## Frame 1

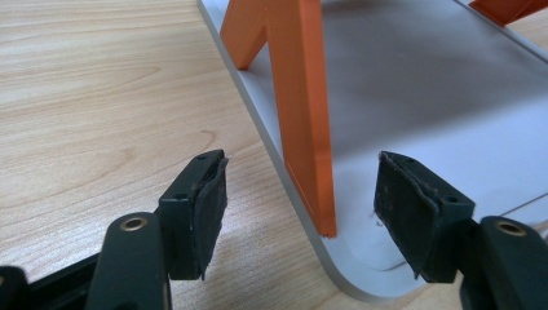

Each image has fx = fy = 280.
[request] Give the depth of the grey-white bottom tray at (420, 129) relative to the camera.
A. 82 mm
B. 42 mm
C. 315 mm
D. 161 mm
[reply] D
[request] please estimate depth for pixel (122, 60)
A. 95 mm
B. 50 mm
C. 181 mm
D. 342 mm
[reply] C
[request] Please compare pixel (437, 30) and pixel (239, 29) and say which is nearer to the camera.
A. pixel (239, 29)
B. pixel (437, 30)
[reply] A
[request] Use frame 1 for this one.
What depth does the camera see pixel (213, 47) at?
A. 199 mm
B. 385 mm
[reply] A
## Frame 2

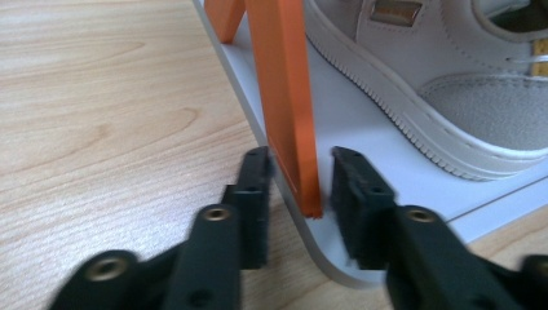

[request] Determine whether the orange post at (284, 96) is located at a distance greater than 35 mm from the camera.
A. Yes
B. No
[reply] A
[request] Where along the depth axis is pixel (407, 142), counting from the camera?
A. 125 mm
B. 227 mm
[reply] A
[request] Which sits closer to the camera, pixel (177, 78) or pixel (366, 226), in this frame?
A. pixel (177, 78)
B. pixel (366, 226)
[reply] B
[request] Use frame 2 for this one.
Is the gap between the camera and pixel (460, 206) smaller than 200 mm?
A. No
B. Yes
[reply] B
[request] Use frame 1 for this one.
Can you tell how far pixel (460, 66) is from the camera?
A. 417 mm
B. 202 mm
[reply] B
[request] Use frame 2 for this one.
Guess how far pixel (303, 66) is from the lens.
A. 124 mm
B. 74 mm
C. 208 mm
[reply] B
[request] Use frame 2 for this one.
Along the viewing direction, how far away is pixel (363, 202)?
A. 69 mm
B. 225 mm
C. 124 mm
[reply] A
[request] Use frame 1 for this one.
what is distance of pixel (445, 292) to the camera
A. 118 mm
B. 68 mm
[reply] A
